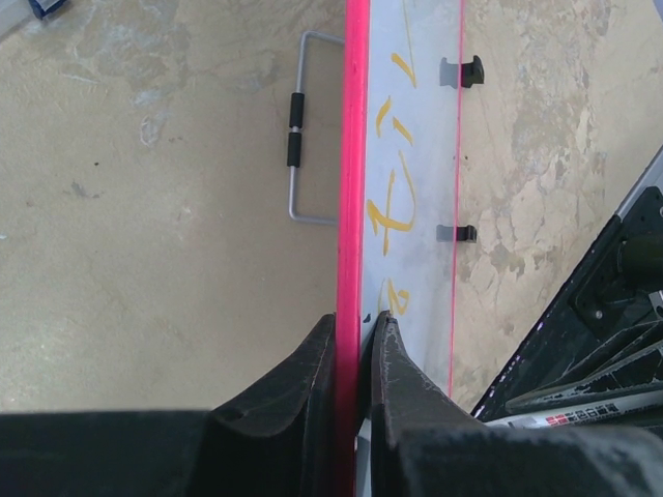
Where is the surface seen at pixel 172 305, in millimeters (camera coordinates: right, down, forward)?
(-112, 41, 332)

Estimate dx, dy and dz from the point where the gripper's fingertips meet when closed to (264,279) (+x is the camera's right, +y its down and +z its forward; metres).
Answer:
(-0.059, -0.002, 0.205)

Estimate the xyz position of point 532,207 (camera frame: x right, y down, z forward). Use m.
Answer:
(0.213, -0.043, 0.448)

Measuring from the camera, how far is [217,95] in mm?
341

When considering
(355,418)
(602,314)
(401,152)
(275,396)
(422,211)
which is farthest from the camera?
(602,314)

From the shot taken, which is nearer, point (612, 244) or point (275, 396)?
point (275, 396)

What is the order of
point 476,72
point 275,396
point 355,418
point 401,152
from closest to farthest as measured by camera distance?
1. point 275,396
2. point 355,418
3. point 401,152
4. point 476,72

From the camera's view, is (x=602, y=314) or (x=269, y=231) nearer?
(x=269, y=231)

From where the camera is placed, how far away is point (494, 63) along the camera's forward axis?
0.430 meters

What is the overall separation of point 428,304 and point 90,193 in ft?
0.778

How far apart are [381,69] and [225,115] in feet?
0.768

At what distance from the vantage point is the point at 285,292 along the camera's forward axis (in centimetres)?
35.9

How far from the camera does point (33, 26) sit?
0.997 ft

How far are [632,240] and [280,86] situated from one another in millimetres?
413

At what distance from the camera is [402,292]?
0.169 meters

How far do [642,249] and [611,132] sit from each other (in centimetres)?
14.5

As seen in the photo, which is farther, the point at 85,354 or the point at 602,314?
the point at 602,314

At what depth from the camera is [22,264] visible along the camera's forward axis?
30.3cm

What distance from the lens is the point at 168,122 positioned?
330mm

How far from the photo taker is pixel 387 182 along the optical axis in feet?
0.474

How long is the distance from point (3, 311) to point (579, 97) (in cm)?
55.3

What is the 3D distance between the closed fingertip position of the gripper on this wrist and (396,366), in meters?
0.049

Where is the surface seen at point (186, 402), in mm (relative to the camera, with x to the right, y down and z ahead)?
(-104, 112, 335)

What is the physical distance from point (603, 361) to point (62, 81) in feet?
1.182

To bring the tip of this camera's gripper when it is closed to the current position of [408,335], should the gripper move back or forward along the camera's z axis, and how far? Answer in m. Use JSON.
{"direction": "forward", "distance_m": 0.033}

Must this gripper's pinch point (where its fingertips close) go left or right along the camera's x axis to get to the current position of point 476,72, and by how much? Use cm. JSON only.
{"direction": "right", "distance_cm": 11.5}

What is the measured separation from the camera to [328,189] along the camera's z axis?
0.371 m
